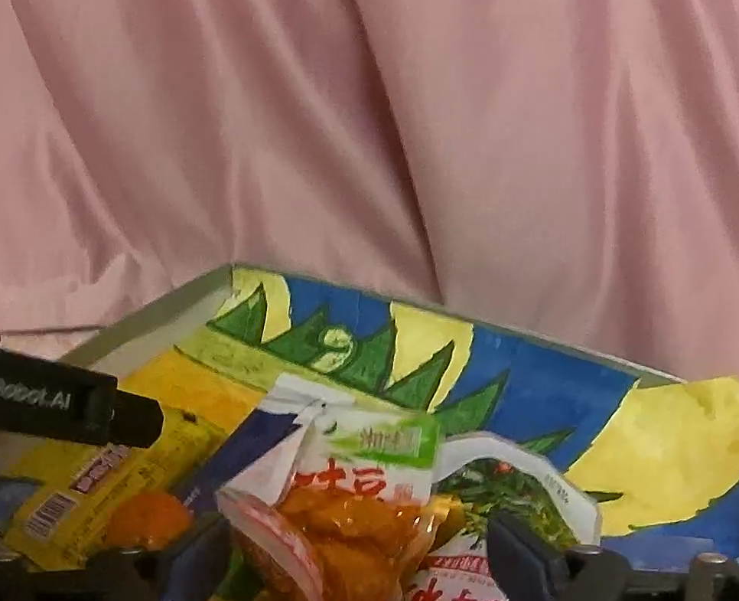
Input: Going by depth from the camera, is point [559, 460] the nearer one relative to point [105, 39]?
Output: Yes.
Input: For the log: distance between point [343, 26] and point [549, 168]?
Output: ~0.165m
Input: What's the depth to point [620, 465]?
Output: Looks like 0.263m.
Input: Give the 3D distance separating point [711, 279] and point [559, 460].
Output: Close to 0.145m.
